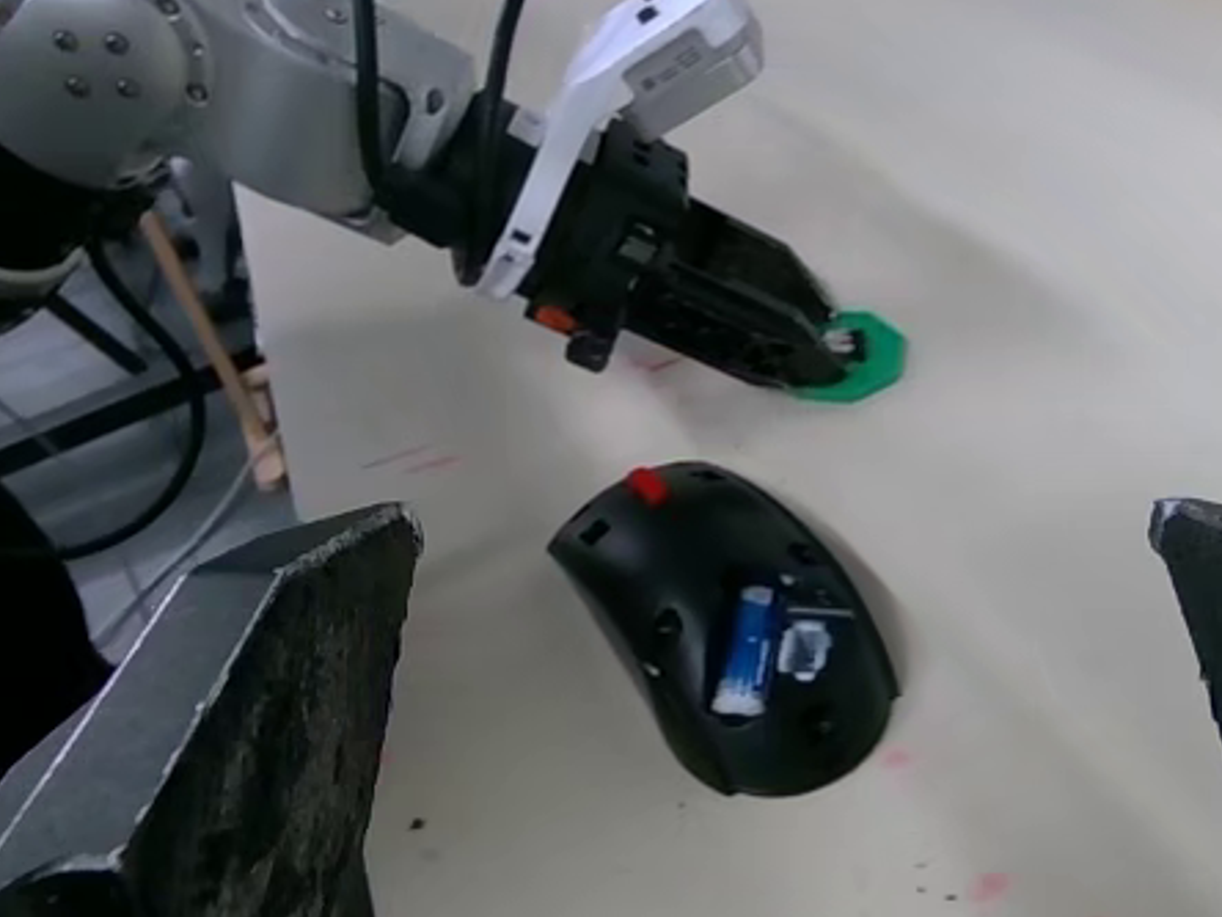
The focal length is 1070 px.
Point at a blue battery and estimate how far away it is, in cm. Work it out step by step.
Position in the image: (747, 670)
Edge pixels: (734, 718), (767, 587)
Apparent size = sqrt((767 - 734)^2 + (718 - 587)^2) = 135 px
Actual size: about 3.4 cm
Depth = focal length * actual size / apparent size = 1070 * 3.4 / 135 = 26.9 cm
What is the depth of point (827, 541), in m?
0.307
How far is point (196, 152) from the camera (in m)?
0.296
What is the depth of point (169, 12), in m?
0.268
